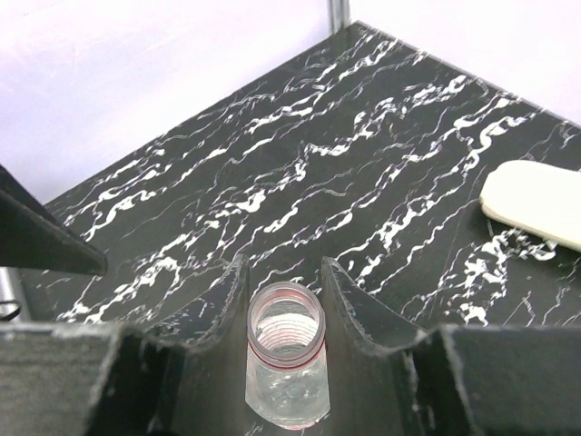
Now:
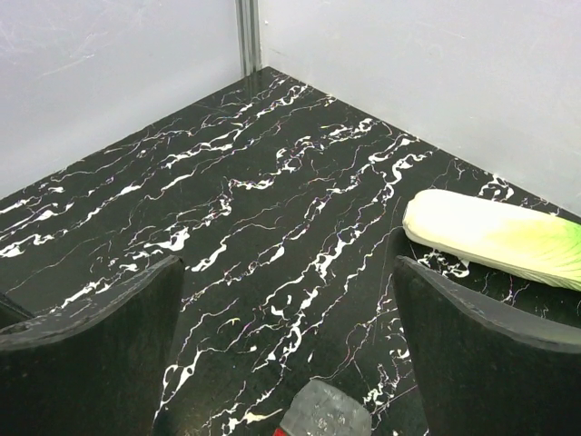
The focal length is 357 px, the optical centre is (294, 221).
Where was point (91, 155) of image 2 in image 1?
[187, 121]
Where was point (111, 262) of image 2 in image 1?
[198, 218]
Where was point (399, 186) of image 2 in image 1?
[486, 154]
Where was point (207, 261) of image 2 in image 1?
[279, 222]
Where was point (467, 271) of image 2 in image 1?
[552, 253]
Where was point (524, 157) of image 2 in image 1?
out of view
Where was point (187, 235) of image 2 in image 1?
[263, 197]
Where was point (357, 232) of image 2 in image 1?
[429, 203]
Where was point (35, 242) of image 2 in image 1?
[142, 198]
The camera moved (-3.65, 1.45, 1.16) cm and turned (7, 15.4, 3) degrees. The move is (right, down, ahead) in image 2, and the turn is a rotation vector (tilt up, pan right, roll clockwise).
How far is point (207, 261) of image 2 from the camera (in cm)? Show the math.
Match in image 1: (279, 222)
Lens distortion: small
With the camera's turn undone = (279, 222) rotated by (-7, -15.4, -3) degrees = (180, 271)
Parallax in x = 180 - 207 = -27 px
Pixels from centre = 180 - 294 = -114 px
Depth = (focal length * move right - pixels from centre * move ahead) / parallax = (357 * (-3.65) - (-114) * 1.16) / (-27) = (-1303.05 - (-132.24)) / (-27) = -1170.81 / (-27) = 43.4 cm
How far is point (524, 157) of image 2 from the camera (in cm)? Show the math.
Match in image 1: out of view, so can't triangulate
Depth ~ 51.0 cm
